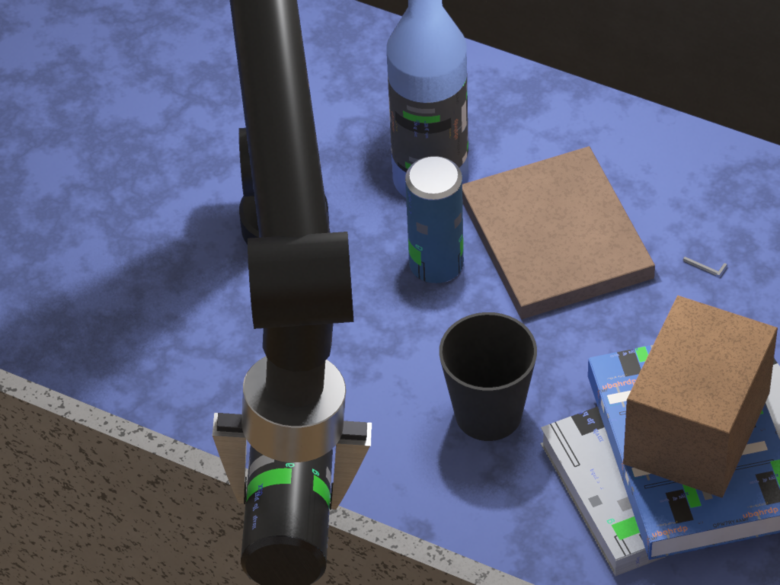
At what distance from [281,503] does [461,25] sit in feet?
4.451

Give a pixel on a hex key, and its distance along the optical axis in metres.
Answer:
(705, 267), 2.708 metres

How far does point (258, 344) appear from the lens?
2.674m

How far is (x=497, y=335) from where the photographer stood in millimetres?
2580

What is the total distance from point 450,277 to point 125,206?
33.9cm

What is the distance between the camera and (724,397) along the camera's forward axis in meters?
2.426

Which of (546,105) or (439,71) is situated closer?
(439,71)

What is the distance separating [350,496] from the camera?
256.2 centimetres

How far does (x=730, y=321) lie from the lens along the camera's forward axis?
247.8 cm

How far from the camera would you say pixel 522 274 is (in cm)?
268.8

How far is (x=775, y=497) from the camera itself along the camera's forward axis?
8.135 feet

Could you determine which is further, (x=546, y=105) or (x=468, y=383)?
(x=546, y=105)

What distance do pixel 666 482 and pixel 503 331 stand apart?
8.27 inches

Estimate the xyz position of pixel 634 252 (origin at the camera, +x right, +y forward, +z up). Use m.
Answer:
(0.235, 2.701, 0.039)

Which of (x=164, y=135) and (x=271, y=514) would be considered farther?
(x=164, y=135)

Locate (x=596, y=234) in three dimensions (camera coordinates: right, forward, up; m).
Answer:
(0.200, 2.716, 0.056)

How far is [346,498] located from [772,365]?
15.95 inches

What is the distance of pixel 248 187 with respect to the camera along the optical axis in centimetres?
266.0
